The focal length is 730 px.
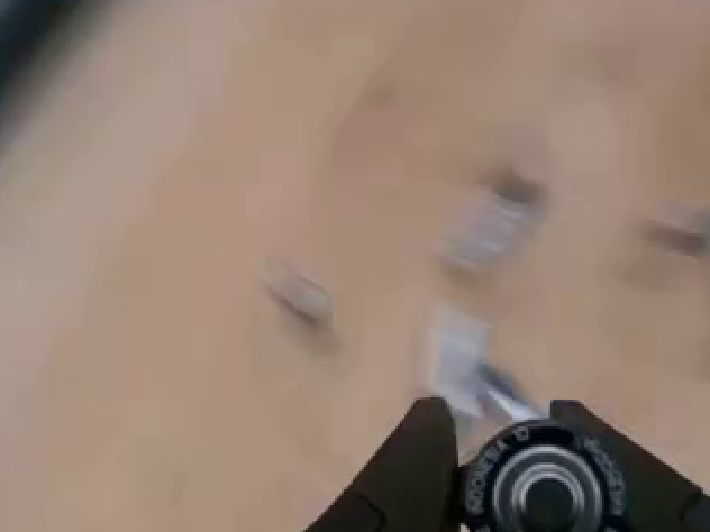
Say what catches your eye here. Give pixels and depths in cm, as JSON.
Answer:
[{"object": "battery", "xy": [540, 501], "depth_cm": 7.9}]

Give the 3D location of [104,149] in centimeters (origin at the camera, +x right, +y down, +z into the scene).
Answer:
(-8.9, -4.2, 27.9)

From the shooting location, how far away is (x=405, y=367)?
0.799ft

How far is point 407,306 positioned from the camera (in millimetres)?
251

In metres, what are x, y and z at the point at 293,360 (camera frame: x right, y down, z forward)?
(-0.020, 0.032, 0.247)

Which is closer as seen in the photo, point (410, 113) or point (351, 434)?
point (351, 434)

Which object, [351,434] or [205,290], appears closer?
[351,434]

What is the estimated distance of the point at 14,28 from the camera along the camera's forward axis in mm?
299

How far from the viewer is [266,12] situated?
29.9cm

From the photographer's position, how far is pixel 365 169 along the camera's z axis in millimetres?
272

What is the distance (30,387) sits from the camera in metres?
0.25

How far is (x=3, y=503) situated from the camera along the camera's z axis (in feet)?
0.77

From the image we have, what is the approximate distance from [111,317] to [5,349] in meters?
0.03

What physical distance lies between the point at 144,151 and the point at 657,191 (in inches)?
7.47

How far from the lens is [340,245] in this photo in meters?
0.26

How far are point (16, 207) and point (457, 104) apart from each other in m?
0.16

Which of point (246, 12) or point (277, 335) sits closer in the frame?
point (277, 335)

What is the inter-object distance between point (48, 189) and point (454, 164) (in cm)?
14.5
